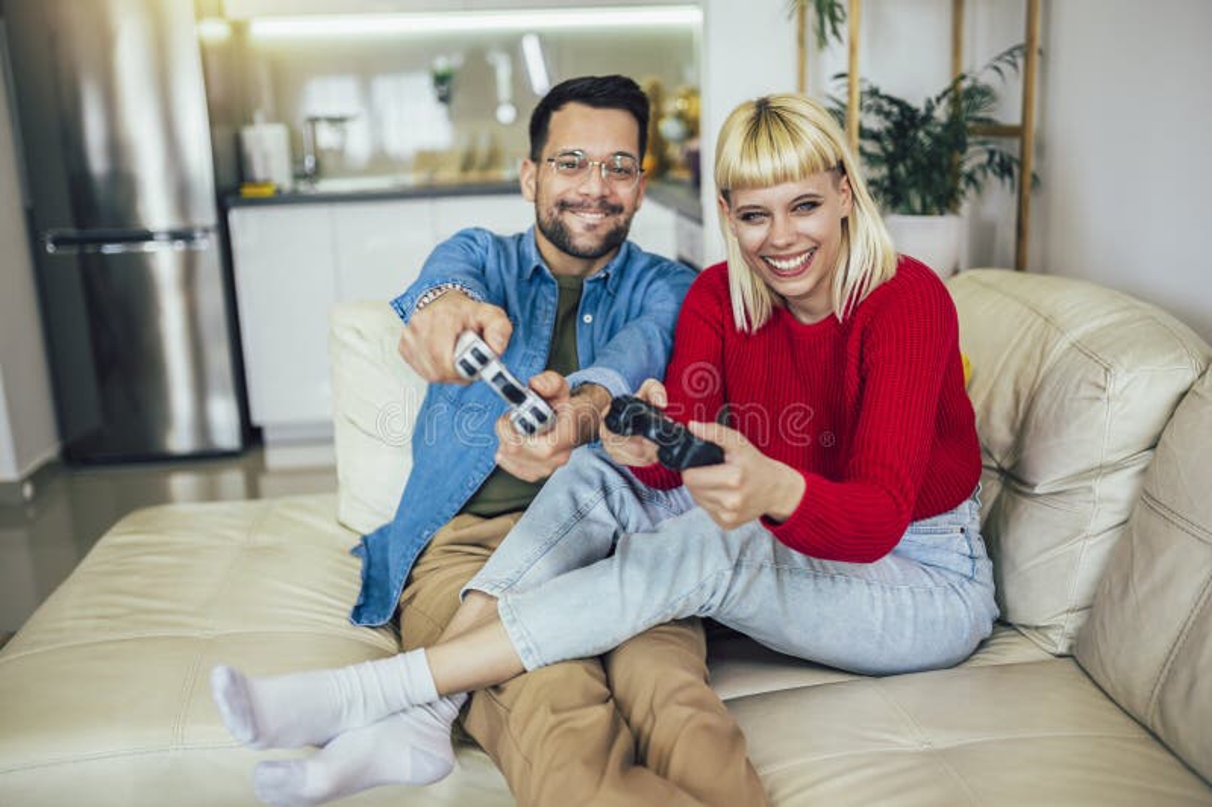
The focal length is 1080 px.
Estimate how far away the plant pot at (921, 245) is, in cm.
259.6
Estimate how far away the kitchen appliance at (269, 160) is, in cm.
418.0
